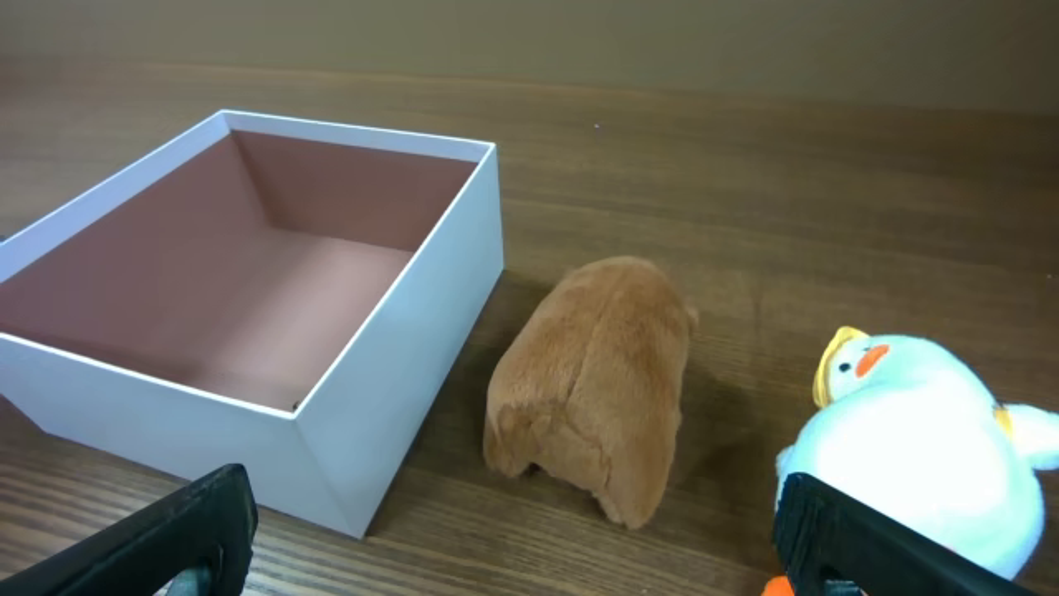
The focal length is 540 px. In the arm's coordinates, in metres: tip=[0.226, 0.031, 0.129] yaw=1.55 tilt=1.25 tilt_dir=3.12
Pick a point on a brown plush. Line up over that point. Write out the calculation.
Brown plush: pixel (583, 413)
Going straight down, the gripper lands: below the picture
Gap right in the picture ≈ 0.021 m
Gap up in the picture ≈ 0.068 m
Picture right, in the arm's axes = (cos(yaw), sin(yaw)) = (cos(1.55), sin(1.55)) = (0.021, 1.000)
Picture up, in the arm's axes = (-sin(yaw), cos(yaw)) = (-1.000, 0.021)
Move = gap right · picture right + gap up · picture up = 0.021 · (0.021, 1.000) + 0.068 · (-1.000, 0.021) = (-0.068, 0.022) m
Goal = tip + move = (0.226, 0.031) + (-0.068, 0.022) = (0.158, 0.053) m
Length of the move = √((-0.068)² + 0.022²) = 0.071 m
Lined up to begin with (within 0.02 m)? 0.071 ≥ 0.02, so no
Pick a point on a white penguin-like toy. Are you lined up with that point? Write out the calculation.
White penguin-like toy: pixel (932, 452)
Going straight down, the gripper lands: below the picture
Gap right in the picture ≈ 0.127 m
Gap up in the picture ≈ 0.044 m
Picture right, in the arm's axes = (cos(yaw), sin(yaw)) = (cos(1.55), sin(1.55)) = (0.021, 1.000)
Picture up, in the arm's axes = (-sin(yaw), cos(yaw)) = (-1.000, 0.021)
Move = gap right · picture right + gap up · picture up = 0.127 · (0.021, 1.000) + 0.044 · (-1.000, 0.021) = (-0.041, 0.128) m
Goal = tip + move = (0.226, 0.031) + (-0.041, 0.128) = (0.185, 0.159) m
Length of the move = √((-0.041)² + 0.128²) = 0.134 m
Lined up (within 0.02 m)? 0.134 ≥ 0.02, so no
